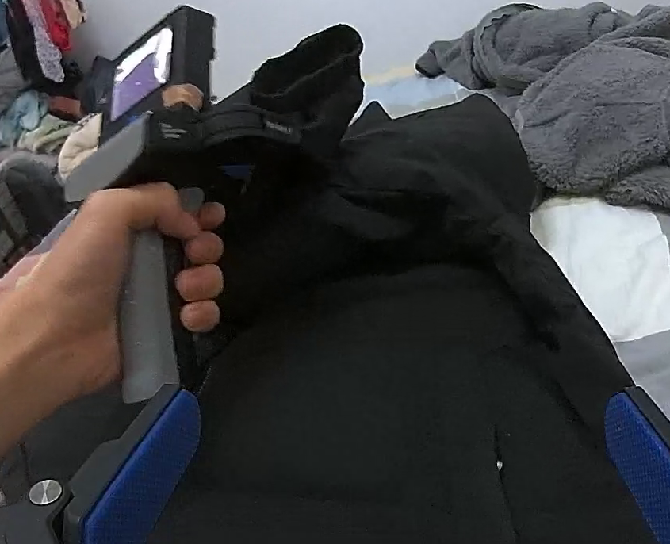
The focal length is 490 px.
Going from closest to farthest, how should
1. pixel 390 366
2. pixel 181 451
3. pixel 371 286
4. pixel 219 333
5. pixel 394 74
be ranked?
1. pixel 181 451
2. pixel 390 366
3. pixel 371 286
4. pixel 219 333
5. pixel 394 74

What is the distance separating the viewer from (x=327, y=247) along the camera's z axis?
35.2 centimetres

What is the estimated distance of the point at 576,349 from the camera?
22.6cm

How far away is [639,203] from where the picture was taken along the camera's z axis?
1.191ft

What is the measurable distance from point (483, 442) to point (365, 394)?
0.075 m

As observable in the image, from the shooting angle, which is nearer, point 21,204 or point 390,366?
point 390,366

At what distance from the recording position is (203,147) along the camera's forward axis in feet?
0.735

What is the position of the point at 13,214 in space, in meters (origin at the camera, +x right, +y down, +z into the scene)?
(-1.357, -0.217, 1.711)

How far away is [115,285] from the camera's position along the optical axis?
0.208 metres

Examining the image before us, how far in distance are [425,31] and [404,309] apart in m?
1.717

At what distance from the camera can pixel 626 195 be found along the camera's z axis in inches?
14.30

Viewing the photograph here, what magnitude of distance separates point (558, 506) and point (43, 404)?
0.757 feet

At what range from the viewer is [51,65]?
159.0 cm

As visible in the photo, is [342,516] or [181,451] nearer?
[181,451]

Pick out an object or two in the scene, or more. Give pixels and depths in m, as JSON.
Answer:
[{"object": "grey fleece garment", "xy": [640, 116], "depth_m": 0.351}, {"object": "large black puffer jacket", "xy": [402, 433], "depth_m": 0.238}]

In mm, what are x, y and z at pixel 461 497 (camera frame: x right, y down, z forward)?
(54, 102, 196)

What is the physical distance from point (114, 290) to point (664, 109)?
43.0 cm

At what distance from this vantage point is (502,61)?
24.11 inches
